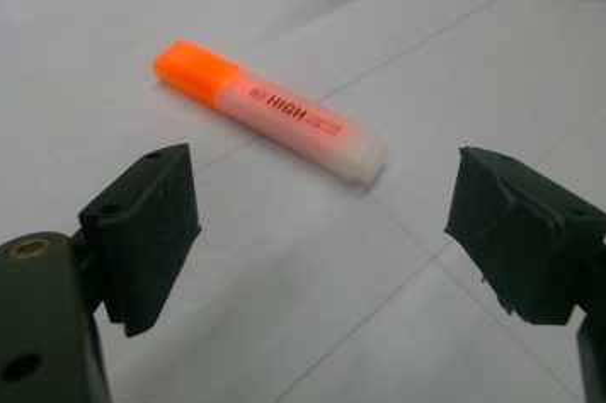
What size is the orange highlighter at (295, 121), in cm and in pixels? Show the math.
Physical span ≈ 12.1 cm
Edges: (162, 52), (382, 167)
Span in pixels = sqrt((382 - 162)^2 + (167 - 52)^2) = 248 px
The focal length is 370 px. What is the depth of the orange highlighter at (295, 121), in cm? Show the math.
Distance from the camera = focal length * physical span / span in pixels = 370 * 12.1 / 248 = 18.1 cm
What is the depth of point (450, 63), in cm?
20.7
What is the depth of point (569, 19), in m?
0.234
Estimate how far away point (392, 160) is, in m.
0.173
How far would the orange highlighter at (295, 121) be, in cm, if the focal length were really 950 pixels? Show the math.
Distance from the camera = focal length * physical span / span in pixels = 950 * 12.1 / 248 = 46.4 cm
